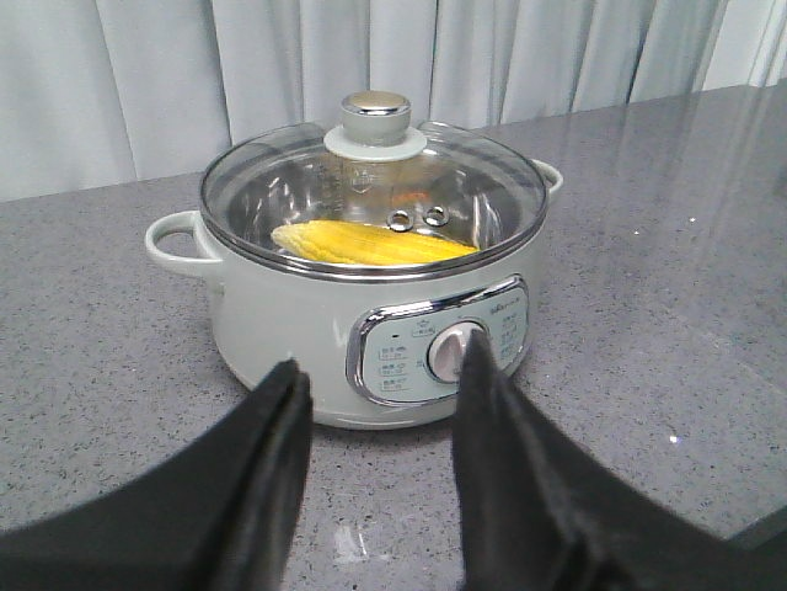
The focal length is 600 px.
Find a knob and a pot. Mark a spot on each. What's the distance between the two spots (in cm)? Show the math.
Knob: at (449, 345), depth ≈ 34.1 cm
Pot: at (378, 333), depth ≈ 33.1 cm
Offset across the image ≈ 4.1 cm
Depth offset = 34.1 - 33.1 = 1.0 cm
Distance = sqrt(offset across the image^2 + depth offset^2) = sqrt(4.1^2 + 1.0^2) = 4.2 cm
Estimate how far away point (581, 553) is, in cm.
6.6
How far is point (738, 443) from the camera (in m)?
0.40
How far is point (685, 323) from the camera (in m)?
0.51
